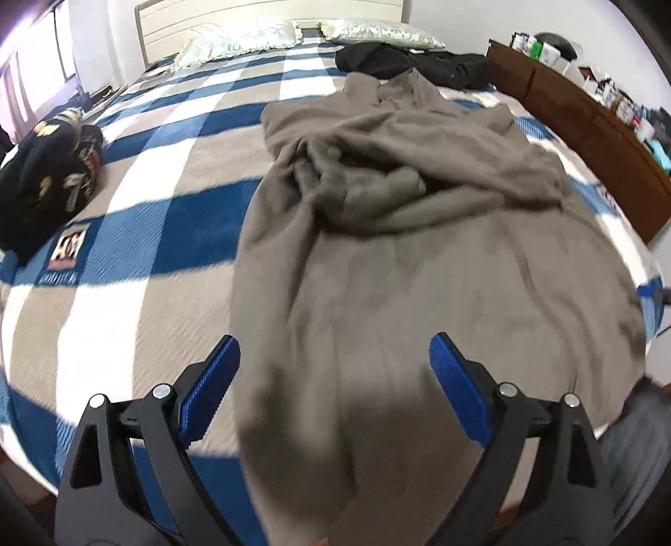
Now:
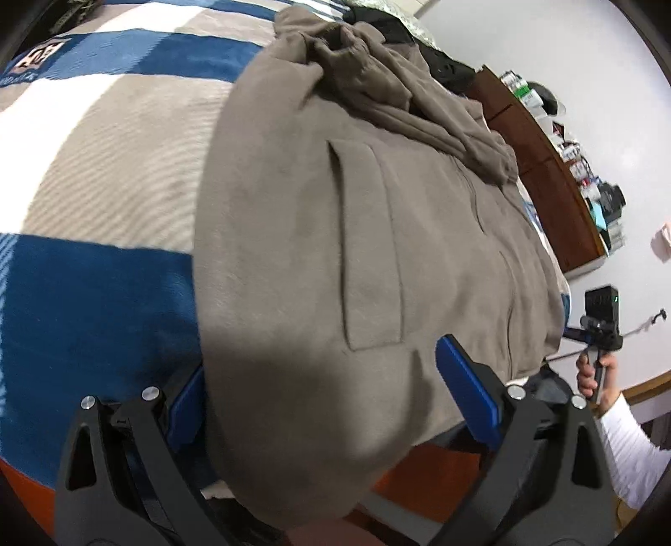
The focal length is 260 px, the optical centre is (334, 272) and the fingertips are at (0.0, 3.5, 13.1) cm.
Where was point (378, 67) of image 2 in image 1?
[361, 184]
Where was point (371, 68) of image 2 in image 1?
[353, 194]
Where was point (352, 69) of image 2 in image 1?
[334, 206]
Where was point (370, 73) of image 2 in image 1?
[353, 201]
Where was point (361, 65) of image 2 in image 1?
[340, 201]
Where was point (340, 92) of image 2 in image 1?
[338, 225]
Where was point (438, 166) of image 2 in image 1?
[475, 248]
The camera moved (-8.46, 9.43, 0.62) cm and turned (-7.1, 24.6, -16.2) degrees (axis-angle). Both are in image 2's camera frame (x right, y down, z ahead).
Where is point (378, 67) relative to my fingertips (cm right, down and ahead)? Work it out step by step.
Match in image 1: (361, 184)
Lens distortion: too large to triangulate
Estimated depth ≈ 19.5 cm
Right of the camera ≈ 4.4 cm
Down from the camera ≈ -20.2 cm
From the fingertips = (right, down, depth) − fingertips = (4.4, -20.2, 19.5) − (0.0, 3.5, 13.1) = (4.4, -23.7, 6.4) cm
Would closing now pinch that exact spot? no
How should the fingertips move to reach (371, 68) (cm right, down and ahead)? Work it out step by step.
Match in image 1: (353, 194)
Lens distortion: too large to triangulate
Estimated depth ≈ 18.8 cm
Right of the camera ≈ 3.6 cm
Down from the camera ≈ -19.3 cm
From the fingertips = (right, down, depth) − fingertips = (3.6, -19.3, 18.8) − (0.0, 3.5, 13.1) = (3.6, -22.8, 5.7) cm
Would closing now pinch that exact spot? no
